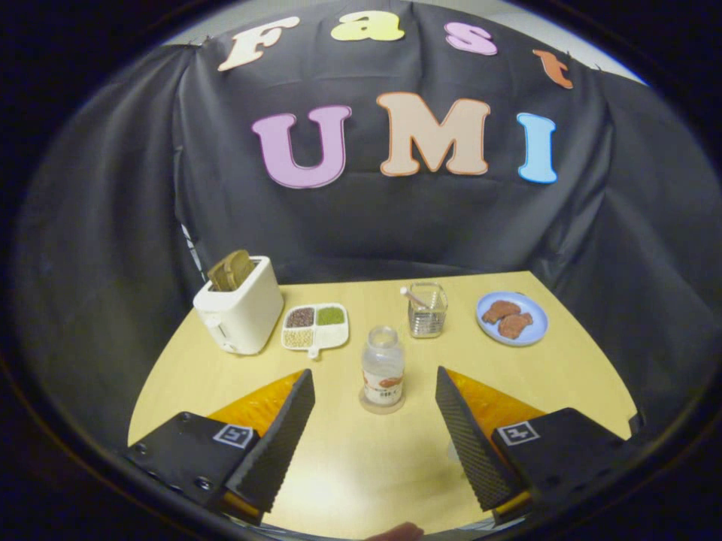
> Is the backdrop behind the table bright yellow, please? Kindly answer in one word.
No
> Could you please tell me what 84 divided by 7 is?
It's 12.
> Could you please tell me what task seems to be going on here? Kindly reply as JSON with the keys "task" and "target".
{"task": "reaching to grasp an object on the table", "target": "clear bottle with a label"}
> Is the spot at (x=494, y=281) farther from the camera than the smooth wooden table at (x=571, y=376), or is it the other way around?
The spot at (x=494, y=281).
> need distance the spot at (x=319, y=207) to the spot at (x=427, y=204)
In centimetres, please.
Approximately 33.0 centimeters.
> The smooth wooden table at (x=571, y=376) is how far from the round coaster at (x=381, y=409) in centimetres?
Approximately 40.5 centimeters.
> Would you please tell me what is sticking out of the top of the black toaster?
Bread slices, but the toaster is white.
